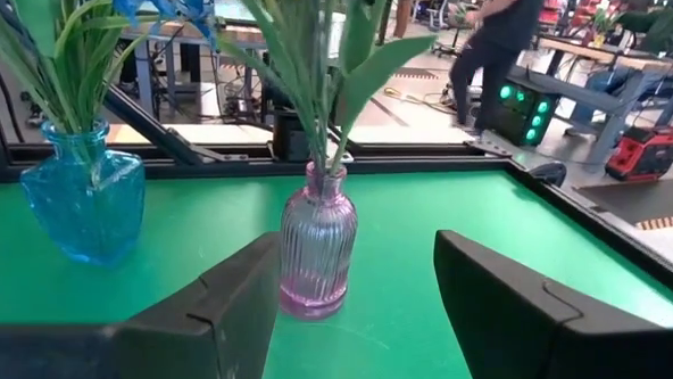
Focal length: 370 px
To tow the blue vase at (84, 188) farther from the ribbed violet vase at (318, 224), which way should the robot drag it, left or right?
Left.
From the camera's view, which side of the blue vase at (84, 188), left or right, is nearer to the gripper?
Right.
